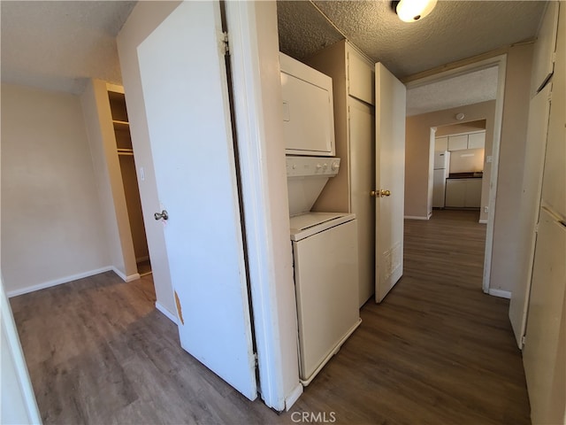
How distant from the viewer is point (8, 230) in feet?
8.00

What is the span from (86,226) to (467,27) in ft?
13.9

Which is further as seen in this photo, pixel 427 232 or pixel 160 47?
pixel 427 232

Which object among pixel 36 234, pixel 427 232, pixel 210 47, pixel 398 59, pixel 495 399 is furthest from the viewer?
pixel 427 232

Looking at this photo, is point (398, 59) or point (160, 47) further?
point (398, 59)

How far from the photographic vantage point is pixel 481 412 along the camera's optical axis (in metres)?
1.06

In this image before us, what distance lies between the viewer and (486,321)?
5.52 ft

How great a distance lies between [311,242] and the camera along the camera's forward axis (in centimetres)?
121

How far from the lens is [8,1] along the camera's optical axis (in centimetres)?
120

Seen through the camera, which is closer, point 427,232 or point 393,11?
point 393,11

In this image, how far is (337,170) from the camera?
1.68 meters

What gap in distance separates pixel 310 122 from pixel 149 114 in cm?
94

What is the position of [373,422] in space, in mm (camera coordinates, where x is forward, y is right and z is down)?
(1051, 414, 959)

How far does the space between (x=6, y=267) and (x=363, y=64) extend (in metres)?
4.07

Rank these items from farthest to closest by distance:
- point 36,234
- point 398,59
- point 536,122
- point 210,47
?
point 36,234
point 398,59
point 536,122
point 210,47

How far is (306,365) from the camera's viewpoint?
4.04 ft

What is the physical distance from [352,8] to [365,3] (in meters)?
0.07

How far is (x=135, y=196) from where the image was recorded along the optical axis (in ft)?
10.9

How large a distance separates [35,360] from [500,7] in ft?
12.1

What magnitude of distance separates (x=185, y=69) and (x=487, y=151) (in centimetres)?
494

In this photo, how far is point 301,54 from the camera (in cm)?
179

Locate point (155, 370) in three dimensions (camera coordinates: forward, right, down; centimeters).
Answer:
(142, -79, 97)

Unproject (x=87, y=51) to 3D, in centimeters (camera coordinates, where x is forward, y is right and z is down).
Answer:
(180, -153, -126)
